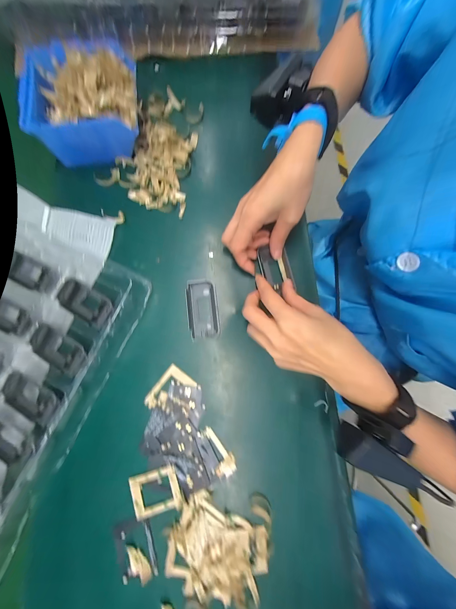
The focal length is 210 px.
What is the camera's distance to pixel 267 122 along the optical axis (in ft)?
0.79

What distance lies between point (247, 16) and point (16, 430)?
0.63 m

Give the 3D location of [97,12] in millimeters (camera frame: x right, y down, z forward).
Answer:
(-192, -429, 306)

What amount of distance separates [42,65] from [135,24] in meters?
0.15

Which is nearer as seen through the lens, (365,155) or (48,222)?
(365,155)

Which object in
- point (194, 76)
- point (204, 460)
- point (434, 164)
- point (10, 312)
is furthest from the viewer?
point (194, 76)

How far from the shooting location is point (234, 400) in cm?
25.6

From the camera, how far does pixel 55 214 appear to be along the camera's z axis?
0.952 feet

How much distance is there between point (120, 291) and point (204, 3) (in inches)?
16.78

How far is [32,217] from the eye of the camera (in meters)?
0.30

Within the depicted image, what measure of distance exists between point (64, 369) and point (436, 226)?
41.3 cm

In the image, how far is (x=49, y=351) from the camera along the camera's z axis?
0.25 m

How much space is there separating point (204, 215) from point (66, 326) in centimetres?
22.8

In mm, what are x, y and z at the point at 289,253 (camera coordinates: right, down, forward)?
(84, -70, 286)

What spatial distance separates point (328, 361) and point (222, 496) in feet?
0.64

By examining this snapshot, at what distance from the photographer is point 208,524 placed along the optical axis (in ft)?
0.74

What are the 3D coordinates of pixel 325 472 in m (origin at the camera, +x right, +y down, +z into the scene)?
(0.110, 0.191, 0.236)

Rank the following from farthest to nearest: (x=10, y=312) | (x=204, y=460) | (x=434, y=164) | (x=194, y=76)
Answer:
(x=194, y=76) > (x=10, y=312) > (x=204, y=460) > (x=434, y=164)

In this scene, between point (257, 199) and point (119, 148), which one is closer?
point (257, 199)

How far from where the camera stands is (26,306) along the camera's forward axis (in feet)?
0.86

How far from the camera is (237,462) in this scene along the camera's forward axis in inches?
9.51

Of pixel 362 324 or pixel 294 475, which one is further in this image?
pixel 362 324

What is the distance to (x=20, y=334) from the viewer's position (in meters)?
0.26
